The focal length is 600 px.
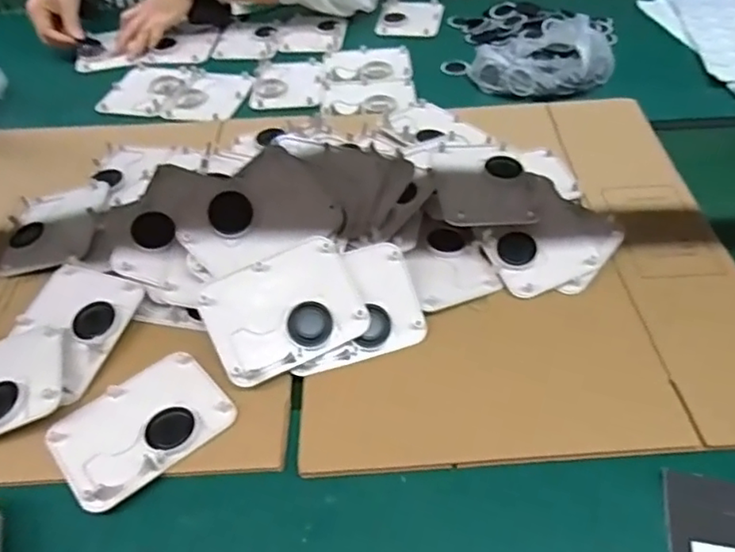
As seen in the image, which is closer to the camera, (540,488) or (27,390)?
(540,488)

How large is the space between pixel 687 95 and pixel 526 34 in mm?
242

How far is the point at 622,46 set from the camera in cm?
90.1

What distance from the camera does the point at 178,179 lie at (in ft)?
2.03

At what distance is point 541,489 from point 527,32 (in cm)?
70.3

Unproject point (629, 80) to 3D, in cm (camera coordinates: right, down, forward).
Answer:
(36.4, -27.1, 83.4)

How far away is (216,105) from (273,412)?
510mm

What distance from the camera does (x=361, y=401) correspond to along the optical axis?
484 millimetres

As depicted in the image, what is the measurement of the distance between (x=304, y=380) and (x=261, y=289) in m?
0.09

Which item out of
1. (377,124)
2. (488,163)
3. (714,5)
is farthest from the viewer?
(714,5)

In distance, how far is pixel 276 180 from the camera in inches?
21.86

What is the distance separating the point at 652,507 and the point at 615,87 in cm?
61.6

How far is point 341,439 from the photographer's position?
0.46 m

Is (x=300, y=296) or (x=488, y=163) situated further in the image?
(x=488, y=163)

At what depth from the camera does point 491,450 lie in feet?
1.47

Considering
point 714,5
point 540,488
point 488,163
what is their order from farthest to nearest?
1. point 714,5
2. point 488,163
3. point 540,488

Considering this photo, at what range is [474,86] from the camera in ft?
2.74

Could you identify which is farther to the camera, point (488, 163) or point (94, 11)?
point (94, 11)

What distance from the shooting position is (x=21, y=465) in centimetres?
44.7

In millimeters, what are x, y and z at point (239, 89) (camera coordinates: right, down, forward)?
(-178, -258, 851)

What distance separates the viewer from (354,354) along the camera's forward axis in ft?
1.68

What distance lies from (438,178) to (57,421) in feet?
1.33

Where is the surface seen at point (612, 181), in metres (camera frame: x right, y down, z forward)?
(0.276, -0.106, 0.670)
